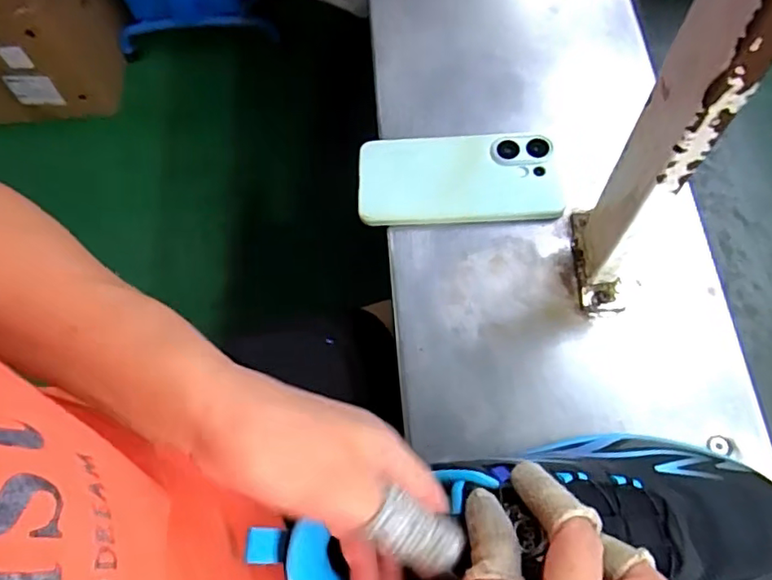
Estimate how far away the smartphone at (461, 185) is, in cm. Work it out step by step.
Edge pixels: (358, 185), (560, 174)
True size across the view: about 16.3 cm
Size in the image = sqrt((560 - 358)^2 + (185 - 174)^2) = 202 px
Focal length: about 590 px
Distance = focal length * true size / size in the image = 590 * 16.3 / 202 = 47.6 cm
